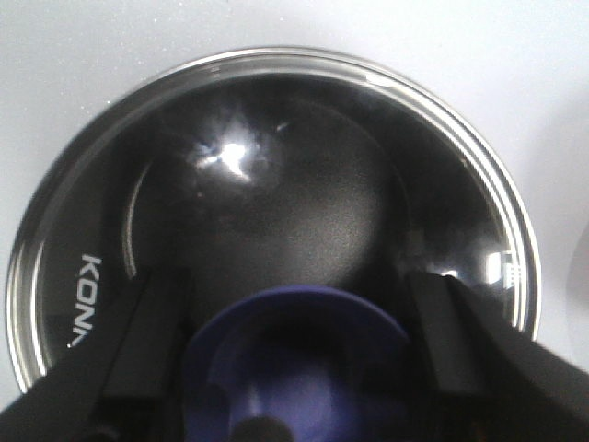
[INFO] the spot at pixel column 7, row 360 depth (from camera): 23.6 centimetres
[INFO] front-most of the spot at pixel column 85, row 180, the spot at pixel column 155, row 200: the spot at pixel column 85, row 180
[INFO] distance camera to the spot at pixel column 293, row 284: 22.9 centimetres
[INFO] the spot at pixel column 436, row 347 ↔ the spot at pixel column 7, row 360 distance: 23.7 centimetres
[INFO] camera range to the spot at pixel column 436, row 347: 8.7 centimetres
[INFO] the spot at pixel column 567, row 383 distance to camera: 7.1 centimetres
